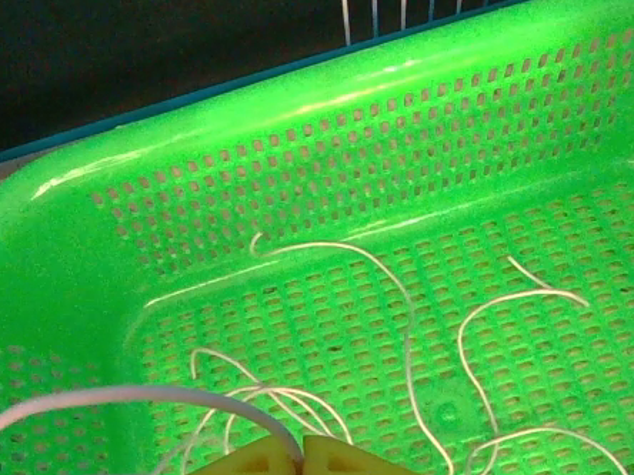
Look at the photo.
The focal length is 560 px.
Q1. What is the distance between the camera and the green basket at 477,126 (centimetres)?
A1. 25.9 cm.

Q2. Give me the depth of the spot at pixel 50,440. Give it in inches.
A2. 8.8 in.

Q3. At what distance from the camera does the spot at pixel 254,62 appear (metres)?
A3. 0.363 m.

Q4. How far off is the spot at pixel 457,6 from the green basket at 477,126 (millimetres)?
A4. 146 mm.

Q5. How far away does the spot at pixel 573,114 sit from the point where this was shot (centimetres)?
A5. 26.6 cm.

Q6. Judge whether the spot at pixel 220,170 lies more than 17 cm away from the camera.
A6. Yes.

